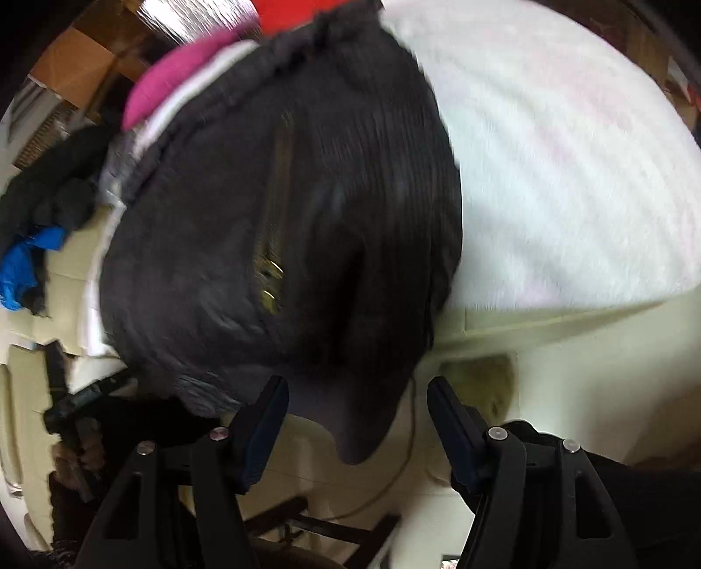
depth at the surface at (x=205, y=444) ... 6.4 centimetres.
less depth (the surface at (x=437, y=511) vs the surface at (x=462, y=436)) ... The surface at (x=462, y=436).
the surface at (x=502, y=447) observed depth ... 6.3 centimetres.
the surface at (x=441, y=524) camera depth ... 42.2 centimetres.
